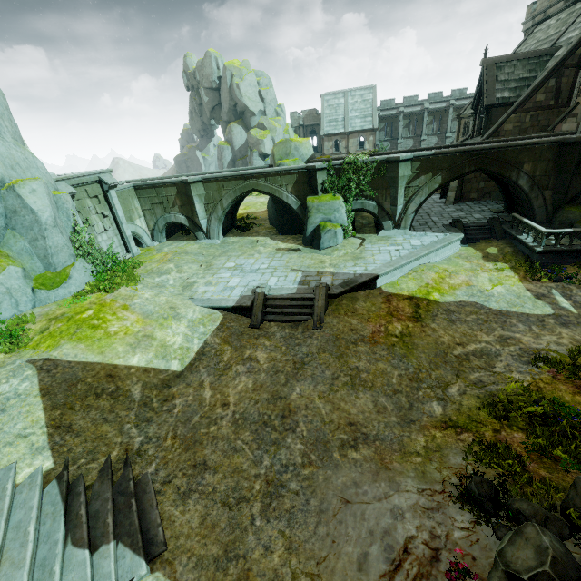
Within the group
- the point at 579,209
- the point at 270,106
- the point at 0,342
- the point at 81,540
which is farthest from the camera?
the point at 270,106

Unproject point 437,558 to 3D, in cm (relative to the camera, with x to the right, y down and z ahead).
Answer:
(271, 495, 536)

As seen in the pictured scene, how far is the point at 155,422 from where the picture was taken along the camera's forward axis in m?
9.34

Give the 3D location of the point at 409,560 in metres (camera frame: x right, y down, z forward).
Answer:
(2.26, 5.11, 5.49)

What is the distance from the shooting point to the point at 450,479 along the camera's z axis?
6844 mm

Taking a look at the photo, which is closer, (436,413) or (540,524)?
(540,524)

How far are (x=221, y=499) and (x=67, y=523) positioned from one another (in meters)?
3.43

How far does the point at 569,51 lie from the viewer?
1983 cm

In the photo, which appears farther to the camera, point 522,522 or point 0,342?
point 0,342

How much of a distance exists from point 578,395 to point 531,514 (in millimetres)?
5352

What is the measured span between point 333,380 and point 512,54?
28377 mm

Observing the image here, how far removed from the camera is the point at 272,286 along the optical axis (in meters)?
15.2

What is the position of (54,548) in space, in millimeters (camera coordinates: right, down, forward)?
(-4970, 5428, 6105)

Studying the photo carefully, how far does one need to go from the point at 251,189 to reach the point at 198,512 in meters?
18.7

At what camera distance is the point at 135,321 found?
42.0ft

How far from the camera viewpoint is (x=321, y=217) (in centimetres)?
1923

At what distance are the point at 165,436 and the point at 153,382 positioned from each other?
2.37 meters

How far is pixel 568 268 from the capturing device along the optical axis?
15188 millimetres

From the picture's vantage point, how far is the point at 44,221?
13344 mm

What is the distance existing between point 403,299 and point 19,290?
58.3 feet

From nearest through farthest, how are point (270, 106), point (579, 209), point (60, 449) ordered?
point (60, 449) < point (579, 209) < point (270, 106)

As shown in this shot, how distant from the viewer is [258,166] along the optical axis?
76.6 ft

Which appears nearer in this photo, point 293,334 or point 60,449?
point 60,449
